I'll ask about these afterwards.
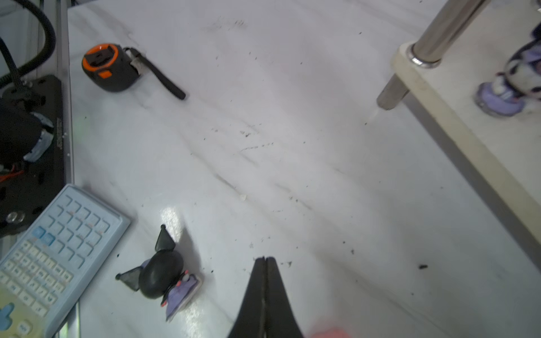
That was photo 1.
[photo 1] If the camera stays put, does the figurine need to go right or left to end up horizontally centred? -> right
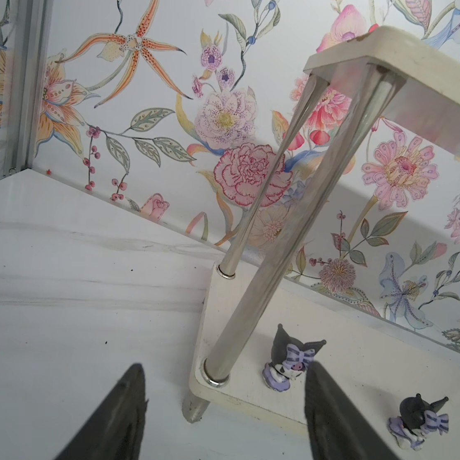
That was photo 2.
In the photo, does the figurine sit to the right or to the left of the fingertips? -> right
